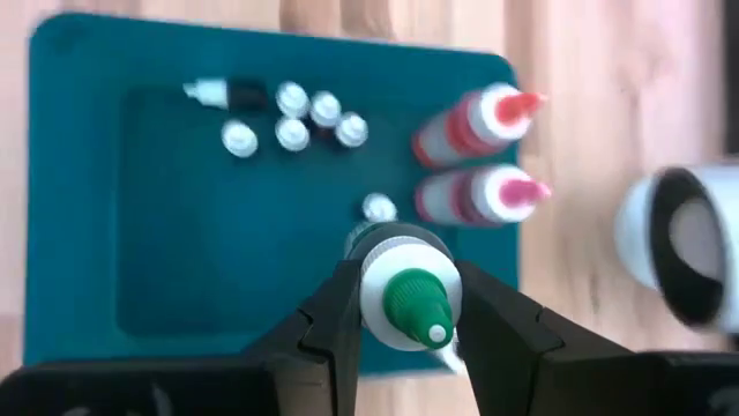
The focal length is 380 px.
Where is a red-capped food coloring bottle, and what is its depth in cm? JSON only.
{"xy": [473, 131], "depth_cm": 20.0}
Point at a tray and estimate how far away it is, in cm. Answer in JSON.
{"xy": [186, 236], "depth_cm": 24.9}
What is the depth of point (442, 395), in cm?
28.5
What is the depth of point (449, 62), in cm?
22.7
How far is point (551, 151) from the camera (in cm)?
31.2
